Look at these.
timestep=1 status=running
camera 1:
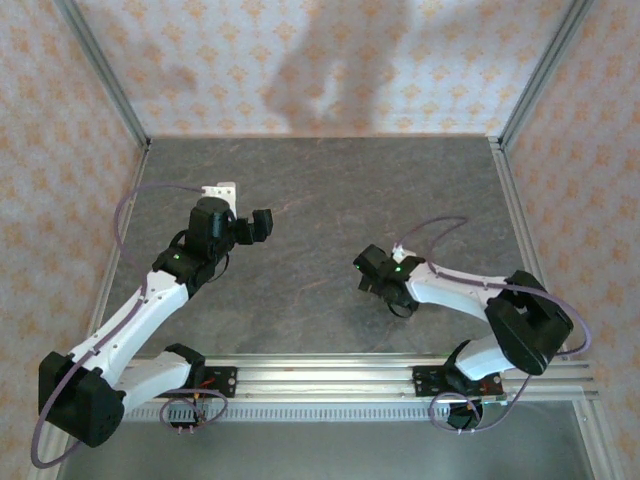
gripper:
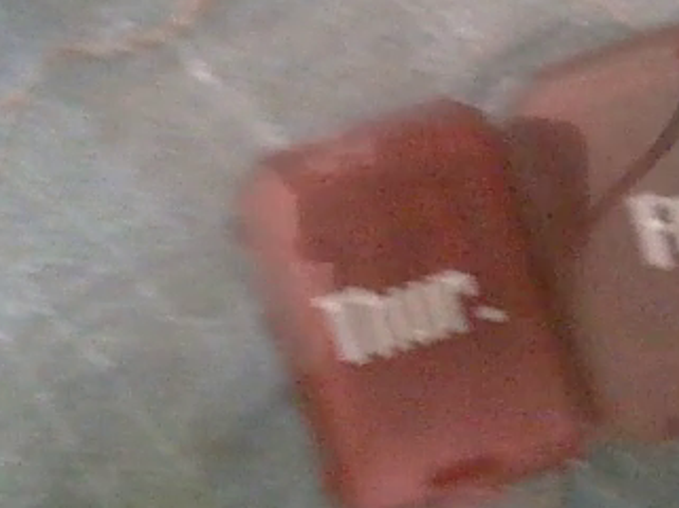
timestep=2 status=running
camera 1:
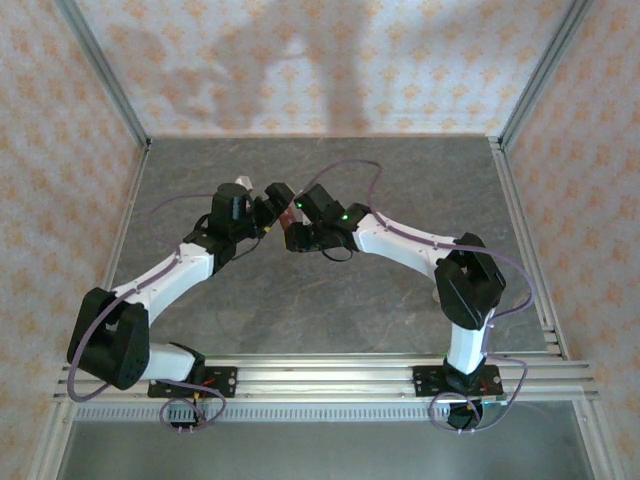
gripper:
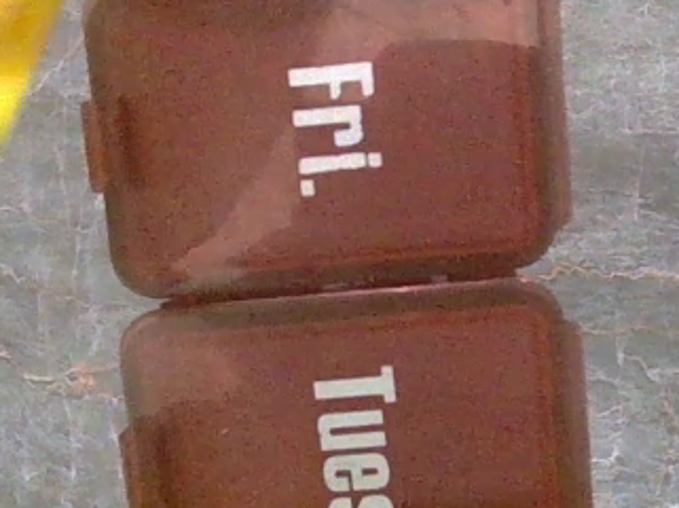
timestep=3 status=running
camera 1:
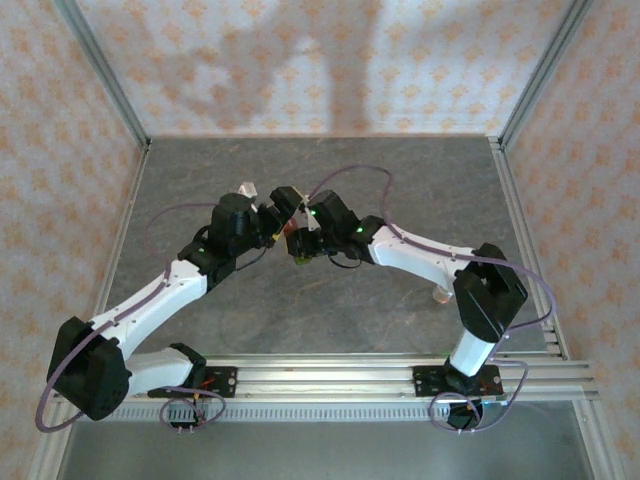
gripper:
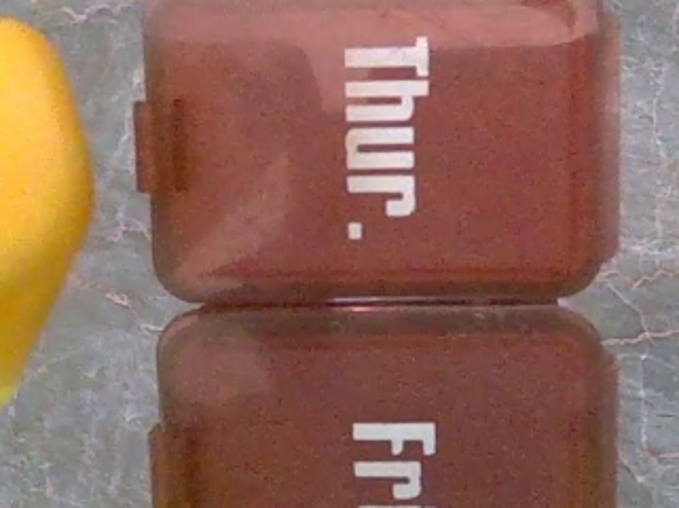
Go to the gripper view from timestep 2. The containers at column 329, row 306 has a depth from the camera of 7 centimetres.
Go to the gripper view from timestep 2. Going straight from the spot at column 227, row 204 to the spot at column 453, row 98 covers 2 centimetres.
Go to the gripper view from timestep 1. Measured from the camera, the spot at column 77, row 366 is 11 centimetres away.
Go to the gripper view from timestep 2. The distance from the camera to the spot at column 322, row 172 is 7 centimetres.
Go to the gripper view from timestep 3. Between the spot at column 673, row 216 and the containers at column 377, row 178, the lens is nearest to the containers at column 377, row 178.
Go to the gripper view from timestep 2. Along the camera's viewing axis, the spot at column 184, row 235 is 7 centimetres out.
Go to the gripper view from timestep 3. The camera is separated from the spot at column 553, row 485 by 7 centimetres.
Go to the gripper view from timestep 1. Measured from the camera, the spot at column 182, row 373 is 11 centimetres away.
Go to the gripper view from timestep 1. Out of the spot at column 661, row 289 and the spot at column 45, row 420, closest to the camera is the spot at column 661, row 289.
